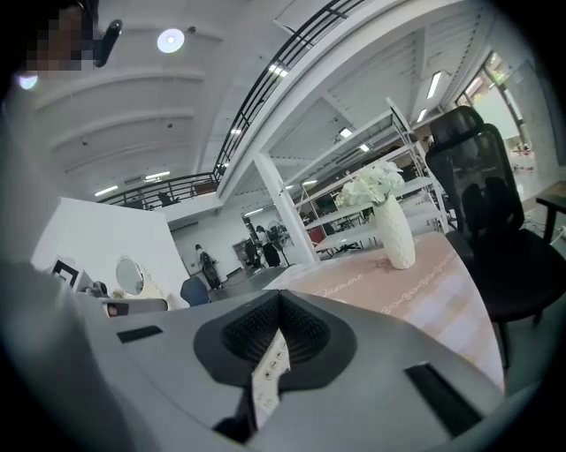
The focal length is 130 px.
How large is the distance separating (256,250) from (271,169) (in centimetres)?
336.8

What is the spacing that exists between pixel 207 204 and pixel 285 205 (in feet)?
9.308

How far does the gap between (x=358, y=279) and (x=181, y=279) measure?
2.460 meters

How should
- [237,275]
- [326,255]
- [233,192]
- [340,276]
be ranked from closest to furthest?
[340,276]
[326,255]
[233,192]
[237,275]

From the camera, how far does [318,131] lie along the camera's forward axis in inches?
106.57

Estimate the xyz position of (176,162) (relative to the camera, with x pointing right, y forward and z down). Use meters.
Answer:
(-5.325, 5.398, -3.053)

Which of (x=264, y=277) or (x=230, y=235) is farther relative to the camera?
(x=230, y=235)

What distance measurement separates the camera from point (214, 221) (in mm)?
4782

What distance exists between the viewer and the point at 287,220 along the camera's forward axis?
230.9 cm

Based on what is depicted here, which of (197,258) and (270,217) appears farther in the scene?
(270,217)

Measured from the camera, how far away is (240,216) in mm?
5477

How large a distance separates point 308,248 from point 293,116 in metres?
2.151

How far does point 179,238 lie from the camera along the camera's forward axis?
12.522ft

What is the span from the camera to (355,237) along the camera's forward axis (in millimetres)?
1743

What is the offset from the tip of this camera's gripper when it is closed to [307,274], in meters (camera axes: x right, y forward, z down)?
(0.117, 0.424, 0.167)

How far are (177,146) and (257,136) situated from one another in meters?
5.183

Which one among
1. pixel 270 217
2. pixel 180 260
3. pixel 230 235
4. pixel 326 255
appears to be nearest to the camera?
pixel 180 260

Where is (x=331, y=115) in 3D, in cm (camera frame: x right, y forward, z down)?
(104.0, 221.7, -223.7)

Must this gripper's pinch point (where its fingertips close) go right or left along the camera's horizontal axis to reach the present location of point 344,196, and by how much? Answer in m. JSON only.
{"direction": "right", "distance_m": 0.143}

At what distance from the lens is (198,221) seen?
4.399 m

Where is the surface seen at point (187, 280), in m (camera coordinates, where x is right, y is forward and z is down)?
(-1.475, 1.736, 0.908)

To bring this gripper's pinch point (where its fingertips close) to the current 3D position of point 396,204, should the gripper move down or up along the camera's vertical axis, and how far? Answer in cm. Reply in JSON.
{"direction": "up", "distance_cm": 9.4}

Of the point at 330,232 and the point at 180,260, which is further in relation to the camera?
the point at 330,232

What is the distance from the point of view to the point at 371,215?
214.1cm

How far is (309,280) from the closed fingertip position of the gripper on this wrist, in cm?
42.0

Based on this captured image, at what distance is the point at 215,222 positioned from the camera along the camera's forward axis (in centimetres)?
480.1

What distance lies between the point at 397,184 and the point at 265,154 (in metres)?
2.528
